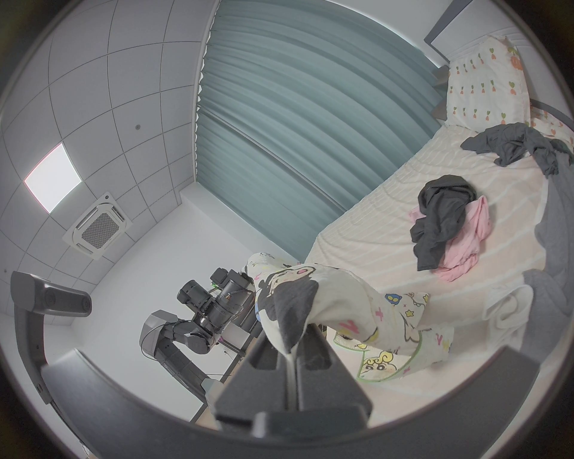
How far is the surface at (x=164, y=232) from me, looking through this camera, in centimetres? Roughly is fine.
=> Depth: 268 centimetres.
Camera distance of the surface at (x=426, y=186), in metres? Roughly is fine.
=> Approximately 0.47 metres.
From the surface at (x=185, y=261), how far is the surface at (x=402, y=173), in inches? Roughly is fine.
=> It's about 134 inches.
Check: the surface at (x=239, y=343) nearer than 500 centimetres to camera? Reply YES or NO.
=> YES
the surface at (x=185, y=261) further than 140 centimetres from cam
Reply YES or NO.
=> YES
